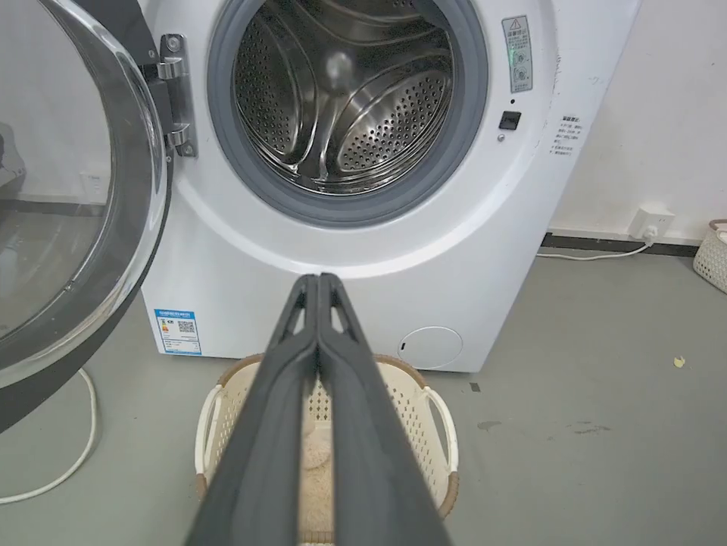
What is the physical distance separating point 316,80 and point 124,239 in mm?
574

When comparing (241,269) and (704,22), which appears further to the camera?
(704,22)

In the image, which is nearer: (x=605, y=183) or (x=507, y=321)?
(x=507, y=321)

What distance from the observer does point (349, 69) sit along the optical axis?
0.744m

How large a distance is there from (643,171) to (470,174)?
875mm

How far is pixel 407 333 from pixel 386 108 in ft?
1.557

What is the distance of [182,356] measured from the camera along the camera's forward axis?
0.680 metres

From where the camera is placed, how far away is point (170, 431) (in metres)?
0.567

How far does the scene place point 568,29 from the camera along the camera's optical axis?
396 mm

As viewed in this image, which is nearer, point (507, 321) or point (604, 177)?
point (507, 321)

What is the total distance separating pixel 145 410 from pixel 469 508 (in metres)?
0.531

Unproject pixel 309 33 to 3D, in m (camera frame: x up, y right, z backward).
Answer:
(0.462, -0.104, -0.688)

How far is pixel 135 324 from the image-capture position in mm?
734

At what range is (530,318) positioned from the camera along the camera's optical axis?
3.019 ft

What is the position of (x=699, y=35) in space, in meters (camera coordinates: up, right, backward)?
(0.563, 0.798, -0.880)

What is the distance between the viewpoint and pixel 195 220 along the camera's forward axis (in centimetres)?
49.5

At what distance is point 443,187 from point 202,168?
1.074ft

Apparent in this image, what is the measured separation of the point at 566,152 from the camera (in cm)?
47.5

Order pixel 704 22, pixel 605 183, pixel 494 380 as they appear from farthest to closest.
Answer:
pixel 605 183
pixel 704 22
pixel 494 380

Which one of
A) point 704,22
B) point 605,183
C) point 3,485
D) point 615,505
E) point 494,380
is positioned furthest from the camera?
point 605,183

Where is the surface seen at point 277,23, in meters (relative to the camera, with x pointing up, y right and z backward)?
(0.476, -0.163, -0.672)

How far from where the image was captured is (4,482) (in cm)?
46.6

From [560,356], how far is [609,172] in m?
0.582
